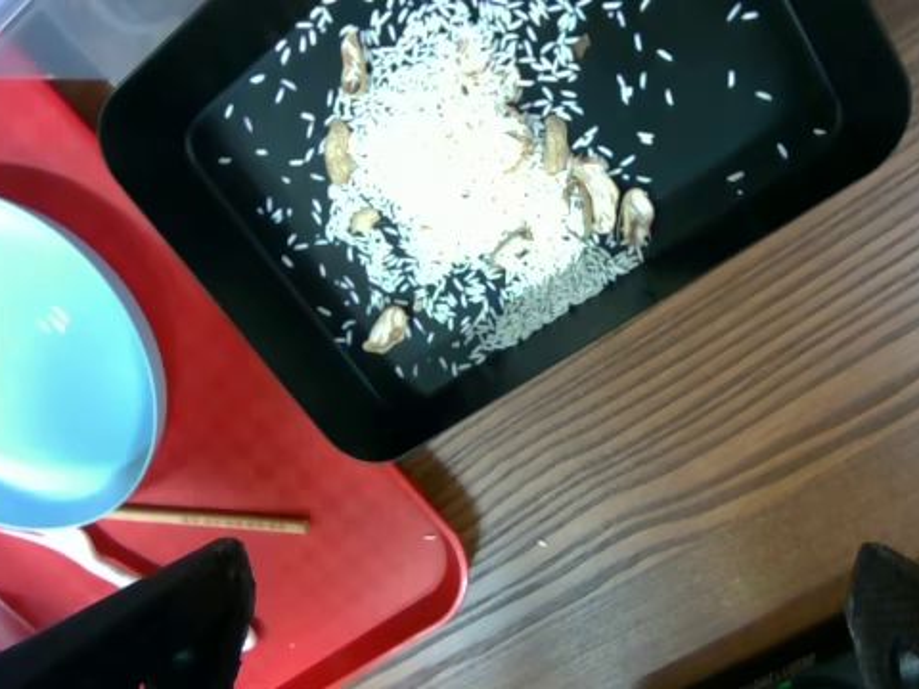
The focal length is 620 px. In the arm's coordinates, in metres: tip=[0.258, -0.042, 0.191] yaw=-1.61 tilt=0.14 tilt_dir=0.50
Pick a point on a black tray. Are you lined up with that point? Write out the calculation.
Black tray: at (816, 56)
Going straight down, the gripper lands at: (583, 288)
Error right in the picture ~ 0.090 m
Error up in the picture ~ 0.098 m
Picture right, in the arm's axes = (cos(yaw), sin(yaw)) = (cos(-1.61), sin(-1.61)) = (-0.039, -0.999)
Picture up, in the arm's axes = (-sin(yaw), cos(yaw)) = (0.999, -0.039)
Move = error right * picture right + error up * picture up = 0.090 * (-0.039, -0.999) + 0.098 * (0.999, -0.039) = (0.094, -0.094) m
Goal = tip + move = (0.258, -0.042) + (0.094, -0.094) = (0.352, -0.136) m
Distance to move = sqrt(0.094**2 + (-0.094)**2) = 0.133 m
Lined up (within 0.02 m)? 0.133 >= 0.02, so no
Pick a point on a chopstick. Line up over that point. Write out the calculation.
Chopstick: at (148, 515)
Going straight down, the gripper lands at: (583, 288)
Error right in the picture ~ -0.243 m
Error up in the picture ~ -0.138 m
Picture right, in the arm's axes = (cos(yaw), sin(yaw)) = (cos(-1.61), sin(-1.61)) = (-0.039, -0.999)
Picture up, in the arm's axes = (-sin(yaw), cos(yaw)) = (0.999, -0.039)
Move = error right * picture right + error up * picture up = -0.243 * (-0.039, -0.999) + (-0.138) * (0.999, -0.039) = (-0.128, 0.248) m
Goal = tip + move = (0.258, -0.042) + (-0.128, 0.248) = (0.130, 0.206) m
Distance to move = sqrt((-0.128)**2 + 0.248**2) = 0.279 m
Lined up to begin with (within 0.02 m)? 0.279 >= 0.02, so no
